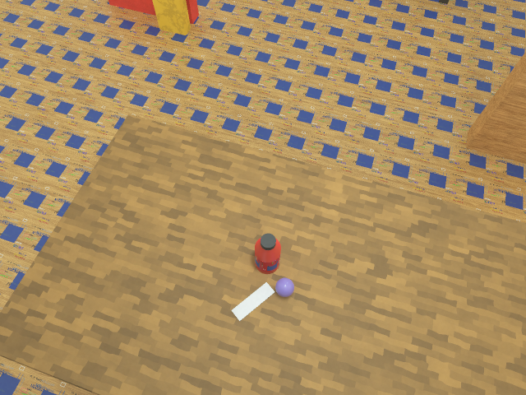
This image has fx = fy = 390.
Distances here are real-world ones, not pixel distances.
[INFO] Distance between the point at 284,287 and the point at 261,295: 2.3 inches
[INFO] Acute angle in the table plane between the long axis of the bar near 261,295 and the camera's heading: 50°
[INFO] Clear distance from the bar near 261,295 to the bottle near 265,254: 0.7 inches
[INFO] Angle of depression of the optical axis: 61°
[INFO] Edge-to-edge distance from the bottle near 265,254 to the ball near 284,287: 1.0 inches
